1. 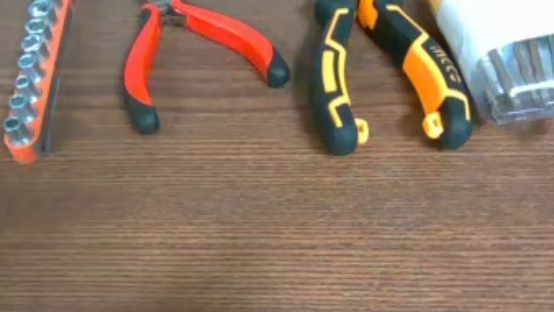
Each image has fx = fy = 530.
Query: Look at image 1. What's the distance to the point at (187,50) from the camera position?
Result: 28.1 cm
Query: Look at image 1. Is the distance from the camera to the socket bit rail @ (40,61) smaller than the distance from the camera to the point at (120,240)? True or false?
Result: false
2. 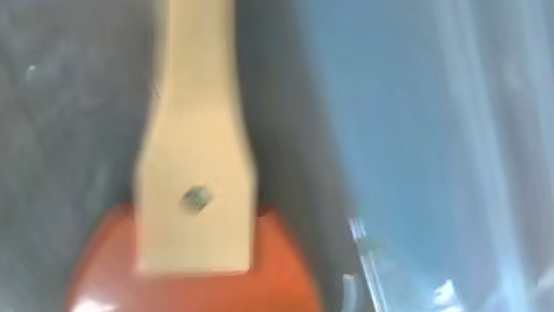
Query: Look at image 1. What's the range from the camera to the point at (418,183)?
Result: 23.6 cm
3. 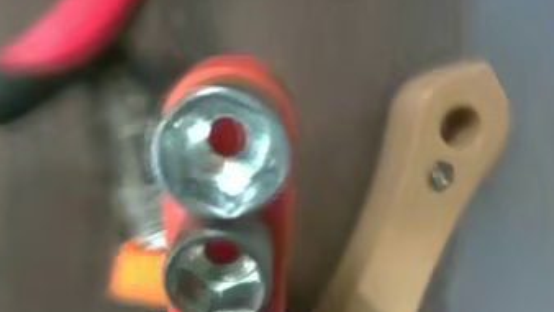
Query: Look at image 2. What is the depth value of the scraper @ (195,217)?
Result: 17.1 cm
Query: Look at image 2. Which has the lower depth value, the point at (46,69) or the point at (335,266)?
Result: the point at (46,69)
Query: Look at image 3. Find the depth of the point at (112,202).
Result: 14.1 cm
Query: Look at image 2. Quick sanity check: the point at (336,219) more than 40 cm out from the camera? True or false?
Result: false
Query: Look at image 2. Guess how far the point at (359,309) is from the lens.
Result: 21.1 cm
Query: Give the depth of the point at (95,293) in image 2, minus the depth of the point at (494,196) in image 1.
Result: -5.8 cm
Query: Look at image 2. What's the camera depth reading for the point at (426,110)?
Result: 20.1 cm
